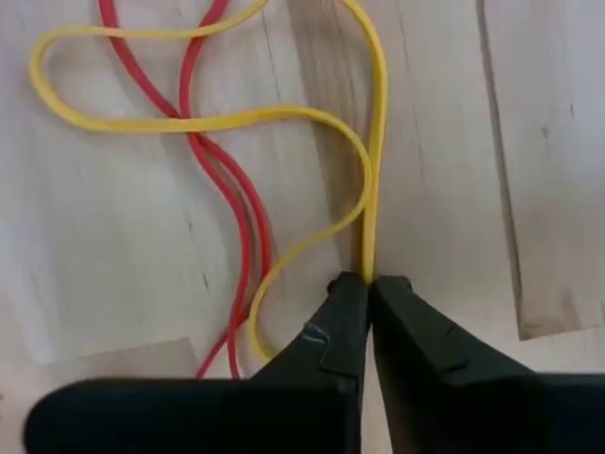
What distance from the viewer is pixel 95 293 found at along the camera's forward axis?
11.4 centimetres

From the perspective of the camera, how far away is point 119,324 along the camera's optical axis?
0.12 m

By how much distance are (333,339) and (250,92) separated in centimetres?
6.3

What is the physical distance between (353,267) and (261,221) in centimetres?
2.7

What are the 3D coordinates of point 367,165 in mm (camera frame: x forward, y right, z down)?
(101, 16, -15)

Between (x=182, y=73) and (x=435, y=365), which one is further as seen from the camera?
(x=182, y=73)

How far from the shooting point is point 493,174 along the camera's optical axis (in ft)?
0.33

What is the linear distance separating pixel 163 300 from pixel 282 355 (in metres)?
0.06

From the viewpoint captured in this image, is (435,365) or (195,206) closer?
(435,365)

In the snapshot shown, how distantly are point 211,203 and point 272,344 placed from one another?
41 mm

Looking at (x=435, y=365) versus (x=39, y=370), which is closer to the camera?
(x=435, y=365)

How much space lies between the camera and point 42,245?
0.11 m

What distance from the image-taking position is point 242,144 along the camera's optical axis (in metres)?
0.10

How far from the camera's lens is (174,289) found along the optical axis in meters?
0.11

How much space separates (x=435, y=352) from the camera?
0.06 metres

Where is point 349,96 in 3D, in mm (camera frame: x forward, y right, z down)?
(100, 12, -32)

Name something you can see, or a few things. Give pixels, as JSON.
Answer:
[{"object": "yellowish rubber band", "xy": [314, 115]}, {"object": "red band", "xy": [218, 164]}]

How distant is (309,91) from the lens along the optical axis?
100mm
